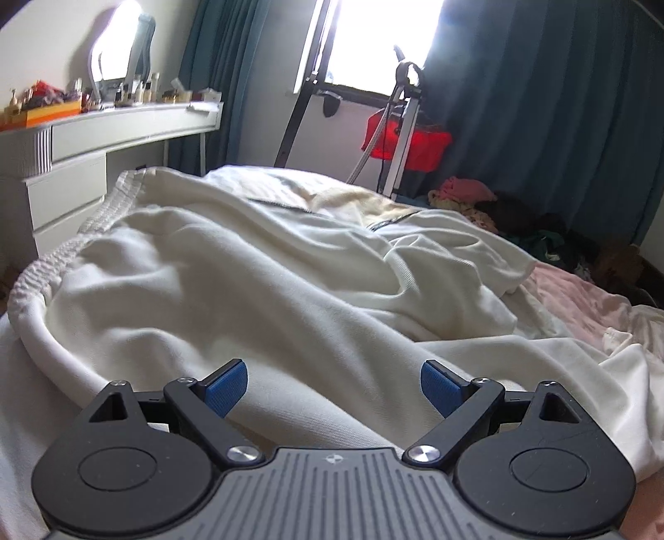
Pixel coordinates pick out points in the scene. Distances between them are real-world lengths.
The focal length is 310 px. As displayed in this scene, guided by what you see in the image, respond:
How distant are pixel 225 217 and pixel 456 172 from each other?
1.411 metres

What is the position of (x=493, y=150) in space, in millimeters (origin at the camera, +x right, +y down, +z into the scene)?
(789, -702, 1304)

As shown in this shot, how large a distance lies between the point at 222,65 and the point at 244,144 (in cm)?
57.8

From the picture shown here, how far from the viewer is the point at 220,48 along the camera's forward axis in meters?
1.398

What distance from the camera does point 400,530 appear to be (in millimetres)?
40

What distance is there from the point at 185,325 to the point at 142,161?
1913 mm

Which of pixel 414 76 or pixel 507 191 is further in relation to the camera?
pixel 507 191

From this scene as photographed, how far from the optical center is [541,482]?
44mm

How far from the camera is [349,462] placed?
5.7 centimetres

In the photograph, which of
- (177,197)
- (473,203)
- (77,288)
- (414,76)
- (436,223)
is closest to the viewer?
(77,288)

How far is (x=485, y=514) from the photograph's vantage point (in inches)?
1.58

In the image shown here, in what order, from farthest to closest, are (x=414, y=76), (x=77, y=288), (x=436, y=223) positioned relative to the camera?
(x=414, y=76) → (x=436, y=223) → (x=77, y=288)

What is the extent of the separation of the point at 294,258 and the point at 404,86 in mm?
944

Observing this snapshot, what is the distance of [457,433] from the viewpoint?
67 millimetres

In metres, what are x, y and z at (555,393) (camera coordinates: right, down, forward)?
(0.069, 0.033, 0.076)

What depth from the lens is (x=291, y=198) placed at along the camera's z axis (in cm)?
51.2

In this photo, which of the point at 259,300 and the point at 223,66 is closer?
the point at 259,300

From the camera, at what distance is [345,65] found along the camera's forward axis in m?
1.496

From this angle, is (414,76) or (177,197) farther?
(414,76)

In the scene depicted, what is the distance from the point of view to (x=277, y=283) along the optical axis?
0.746 feet

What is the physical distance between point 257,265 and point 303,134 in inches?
66.68

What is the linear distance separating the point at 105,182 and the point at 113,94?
70.5 centimetres

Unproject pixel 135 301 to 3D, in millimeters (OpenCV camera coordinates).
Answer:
(-152, 9, 197)
